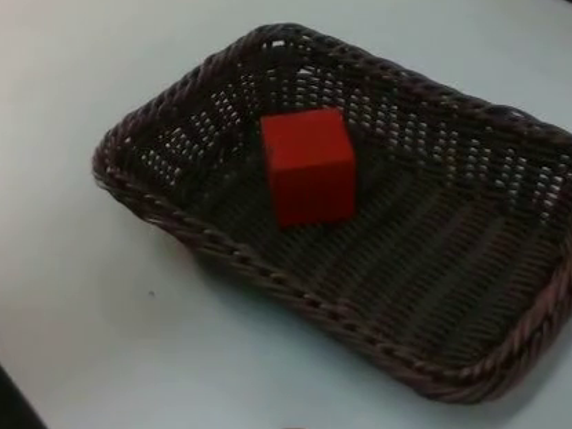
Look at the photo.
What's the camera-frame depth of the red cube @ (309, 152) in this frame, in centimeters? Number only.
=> 49.4
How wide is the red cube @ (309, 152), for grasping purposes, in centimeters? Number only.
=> 5.1
